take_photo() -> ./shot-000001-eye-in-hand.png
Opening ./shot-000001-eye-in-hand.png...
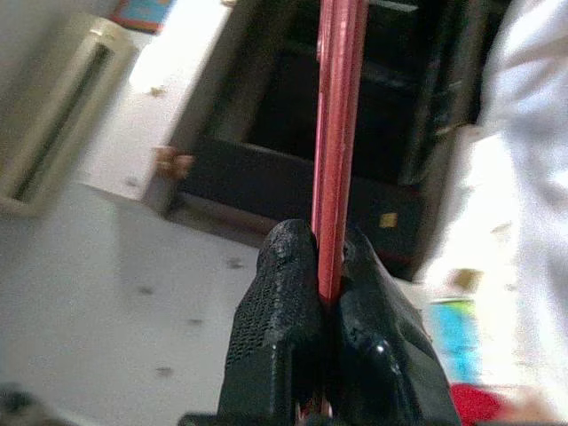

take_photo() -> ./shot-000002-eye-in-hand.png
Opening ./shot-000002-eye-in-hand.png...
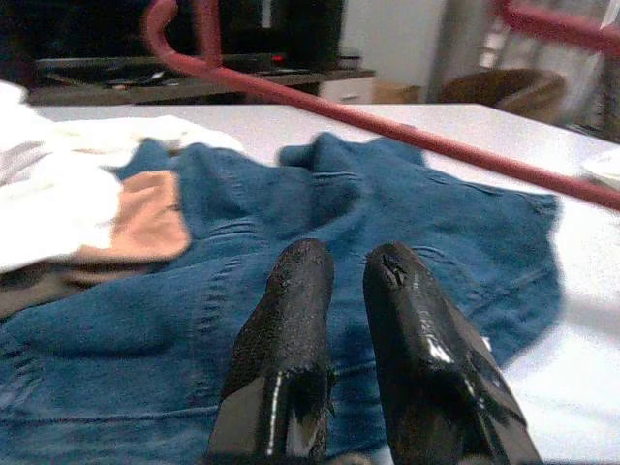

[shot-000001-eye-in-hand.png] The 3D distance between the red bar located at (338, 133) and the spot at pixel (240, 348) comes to 4.0 cm.
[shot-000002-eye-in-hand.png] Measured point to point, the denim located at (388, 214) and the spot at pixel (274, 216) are 7.6 cm apart.
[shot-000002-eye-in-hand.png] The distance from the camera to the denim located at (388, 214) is 23.3 cm.
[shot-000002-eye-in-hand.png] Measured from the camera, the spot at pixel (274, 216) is 25.9 cm away.
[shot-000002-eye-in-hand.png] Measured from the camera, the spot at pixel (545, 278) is 19.9 cm away.
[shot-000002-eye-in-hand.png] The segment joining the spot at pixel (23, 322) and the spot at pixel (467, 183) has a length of 24.5 cm.
